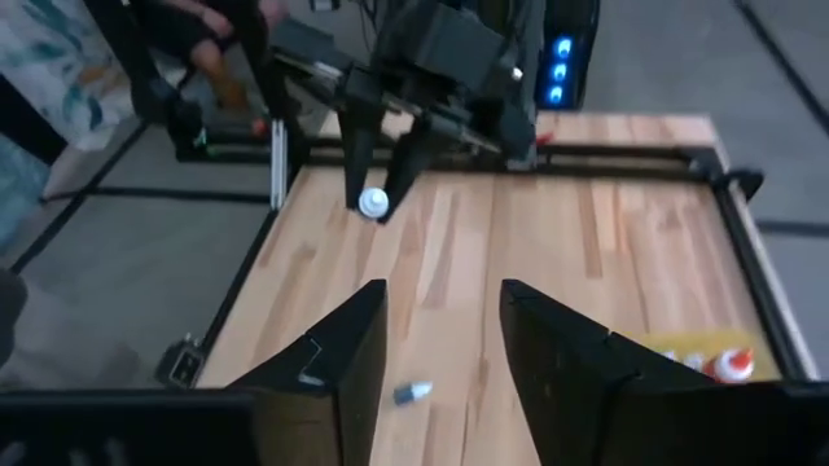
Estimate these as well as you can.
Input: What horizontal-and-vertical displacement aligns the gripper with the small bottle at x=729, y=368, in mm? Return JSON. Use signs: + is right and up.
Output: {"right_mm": 306, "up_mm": -220}
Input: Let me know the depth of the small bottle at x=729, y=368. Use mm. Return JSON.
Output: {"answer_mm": 416}
